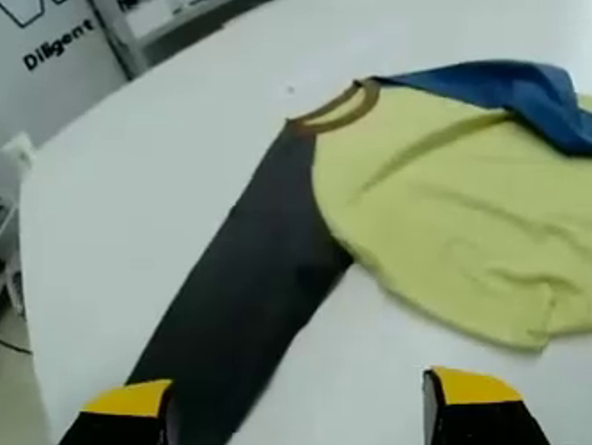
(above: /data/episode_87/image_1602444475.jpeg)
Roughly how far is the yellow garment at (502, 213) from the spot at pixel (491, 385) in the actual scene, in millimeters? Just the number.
225
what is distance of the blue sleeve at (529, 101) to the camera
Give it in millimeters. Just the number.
318
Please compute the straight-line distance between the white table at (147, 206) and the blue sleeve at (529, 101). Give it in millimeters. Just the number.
450
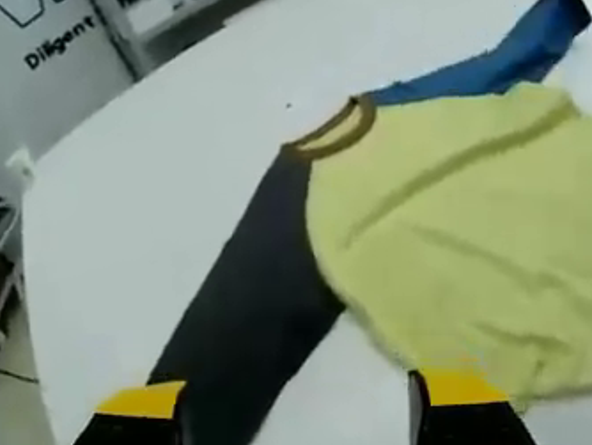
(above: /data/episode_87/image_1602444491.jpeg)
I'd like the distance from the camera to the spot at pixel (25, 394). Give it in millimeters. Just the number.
1257
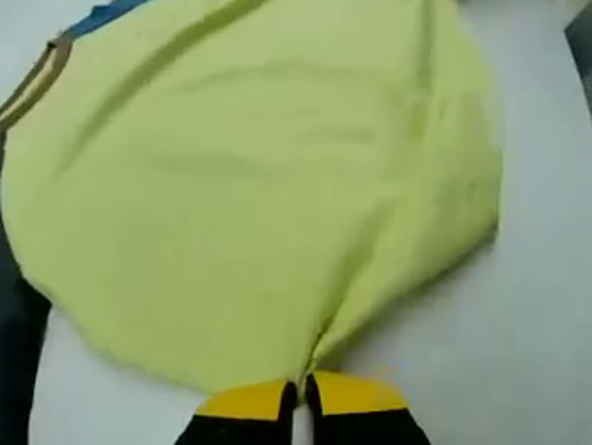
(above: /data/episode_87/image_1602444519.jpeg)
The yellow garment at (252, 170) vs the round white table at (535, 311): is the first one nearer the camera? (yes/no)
No.
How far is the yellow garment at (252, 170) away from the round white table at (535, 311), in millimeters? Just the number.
158
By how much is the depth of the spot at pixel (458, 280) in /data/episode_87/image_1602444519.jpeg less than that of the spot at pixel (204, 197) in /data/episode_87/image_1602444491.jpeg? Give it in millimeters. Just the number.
289
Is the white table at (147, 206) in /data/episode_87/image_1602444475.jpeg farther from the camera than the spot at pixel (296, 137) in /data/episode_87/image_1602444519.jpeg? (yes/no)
Yes.
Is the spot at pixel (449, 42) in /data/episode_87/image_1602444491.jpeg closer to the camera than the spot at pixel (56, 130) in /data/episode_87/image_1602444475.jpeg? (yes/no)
Yes.
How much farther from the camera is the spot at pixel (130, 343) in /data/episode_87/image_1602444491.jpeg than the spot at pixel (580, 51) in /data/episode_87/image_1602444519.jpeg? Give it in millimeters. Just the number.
119
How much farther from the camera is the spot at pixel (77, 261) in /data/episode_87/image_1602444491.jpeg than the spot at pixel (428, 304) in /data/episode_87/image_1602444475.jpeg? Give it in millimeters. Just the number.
207
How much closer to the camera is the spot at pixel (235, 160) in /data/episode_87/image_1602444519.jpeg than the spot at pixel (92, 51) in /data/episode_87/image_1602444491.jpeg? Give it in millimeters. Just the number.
1859
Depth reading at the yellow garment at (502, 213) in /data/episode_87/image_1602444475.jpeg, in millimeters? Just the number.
274
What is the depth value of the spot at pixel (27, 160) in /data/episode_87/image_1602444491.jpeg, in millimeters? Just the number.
685
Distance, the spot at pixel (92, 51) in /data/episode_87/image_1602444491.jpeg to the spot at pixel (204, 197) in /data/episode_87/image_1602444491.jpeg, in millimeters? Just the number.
2310
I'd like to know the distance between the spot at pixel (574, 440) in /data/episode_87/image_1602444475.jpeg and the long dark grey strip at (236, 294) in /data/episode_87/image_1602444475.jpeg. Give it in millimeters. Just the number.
271
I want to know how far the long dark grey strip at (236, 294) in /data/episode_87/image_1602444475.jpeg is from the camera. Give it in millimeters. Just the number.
302
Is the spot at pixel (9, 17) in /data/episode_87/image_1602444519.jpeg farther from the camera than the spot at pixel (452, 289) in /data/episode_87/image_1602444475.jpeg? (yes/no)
Yes.
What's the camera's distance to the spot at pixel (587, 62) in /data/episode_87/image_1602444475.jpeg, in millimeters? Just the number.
388
